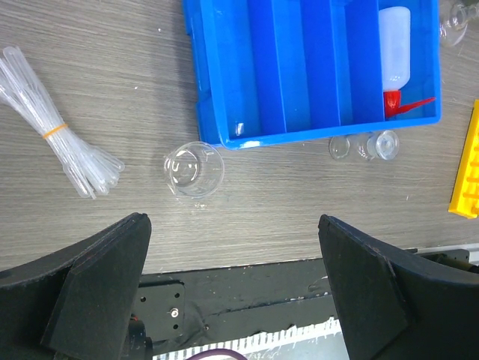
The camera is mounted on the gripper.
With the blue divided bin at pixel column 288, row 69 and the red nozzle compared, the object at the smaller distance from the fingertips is the blue divided bin.
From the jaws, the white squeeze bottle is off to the right as seen in the photo.
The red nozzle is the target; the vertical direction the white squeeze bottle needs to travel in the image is down.
